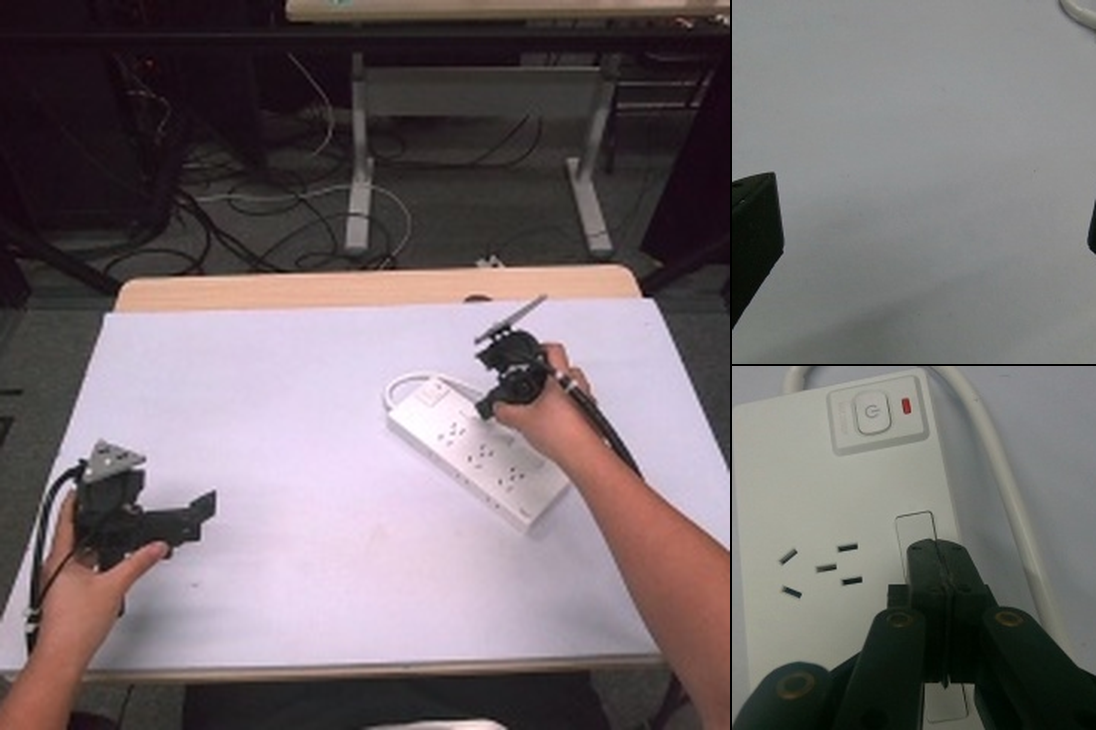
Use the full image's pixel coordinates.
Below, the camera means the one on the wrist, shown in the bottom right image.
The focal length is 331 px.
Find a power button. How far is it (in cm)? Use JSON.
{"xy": [866, 413], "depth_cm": 12.9}
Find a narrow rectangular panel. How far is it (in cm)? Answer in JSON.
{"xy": [914, 529], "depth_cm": 12.2}
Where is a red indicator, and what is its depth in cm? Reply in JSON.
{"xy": [908, 405], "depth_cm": 12.9}
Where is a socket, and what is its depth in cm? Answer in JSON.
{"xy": [820, 568], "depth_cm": 12.3}
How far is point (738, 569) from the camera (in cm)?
15.3
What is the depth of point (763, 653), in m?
0.121
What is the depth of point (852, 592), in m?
0.120
